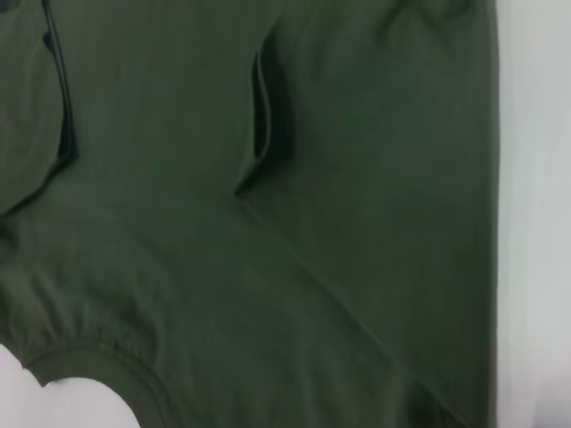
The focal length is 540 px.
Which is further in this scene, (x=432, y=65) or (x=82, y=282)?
(x=82, y=282)

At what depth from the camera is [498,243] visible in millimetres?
211

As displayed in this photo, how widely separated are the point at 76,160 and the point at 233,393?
0.762 feet

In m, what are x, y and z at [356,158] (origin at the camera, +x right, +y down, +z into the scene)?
(0.031, -0.027, 0.255)

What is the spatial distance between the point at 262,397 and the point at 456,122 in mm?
164

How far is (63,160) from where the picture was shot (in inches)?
17.01

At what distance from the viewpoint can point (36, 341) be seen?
423 millimetres

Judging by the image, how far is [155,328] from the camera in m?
0.336

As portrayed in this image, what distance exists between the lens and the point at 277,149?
0.940 ft

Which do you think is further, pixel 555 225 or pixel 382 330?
pixel 382 330

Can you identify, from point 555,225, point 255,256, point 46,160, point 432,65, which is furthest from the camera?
point 46,160

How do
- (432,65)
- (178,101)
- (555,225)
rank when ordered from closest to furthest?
(555,225), (432,65), (178,101)

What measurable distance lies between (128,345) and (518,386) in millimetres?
242

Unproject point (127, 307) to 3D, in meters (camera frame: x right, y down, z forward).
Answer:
(-0.107, 0.060, 0.354)

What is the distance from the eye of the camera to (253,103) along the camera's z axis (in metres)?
0.300

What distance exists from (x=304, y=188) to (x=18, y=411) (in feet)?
1.098

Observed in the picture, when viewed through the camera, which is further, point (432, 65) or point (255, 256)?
point (255, 256)

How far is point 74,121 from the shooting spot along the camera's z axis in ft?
1.407

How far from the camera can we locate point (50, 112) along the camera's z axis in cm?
45.0

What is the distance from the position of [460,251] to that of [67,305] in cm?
29.7

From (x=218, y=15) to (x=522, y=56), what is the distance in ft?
0.624

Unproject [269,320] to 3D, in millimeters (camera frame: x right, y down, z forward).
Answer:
(-11, 54, 279)

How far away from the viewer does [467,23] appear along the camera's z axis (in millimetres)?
228
